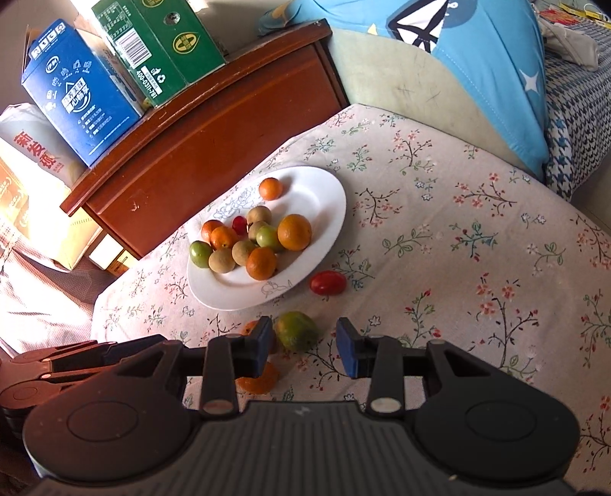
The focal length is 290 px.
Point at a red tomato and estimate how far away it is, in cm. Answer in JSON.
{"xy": [327, 282], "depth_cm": 22.7}
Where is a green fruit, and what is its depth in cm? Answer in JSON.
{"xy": [296, 330], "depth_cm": 20.3}
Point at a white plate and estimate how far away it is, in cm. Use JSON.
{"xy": [328, 198], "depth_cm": 29.4}
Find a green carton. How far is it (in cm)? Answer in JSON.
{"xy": [164, 46], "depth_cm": 25.4}
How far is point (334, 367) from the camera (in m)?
0.197
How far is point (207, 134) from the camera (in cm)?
37.2
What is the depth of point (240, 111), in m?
0.371
